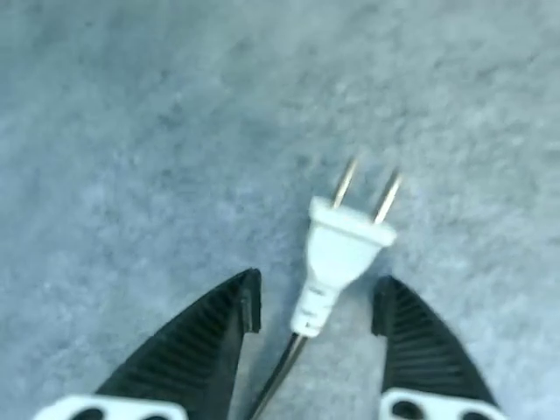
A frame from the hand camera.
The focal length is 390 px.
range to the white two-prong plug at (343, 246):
10.9 cm
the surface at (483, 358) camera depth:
11.8 cm
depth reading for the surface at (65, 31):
10.4 cm
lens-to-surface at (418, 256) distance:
11.3 cm
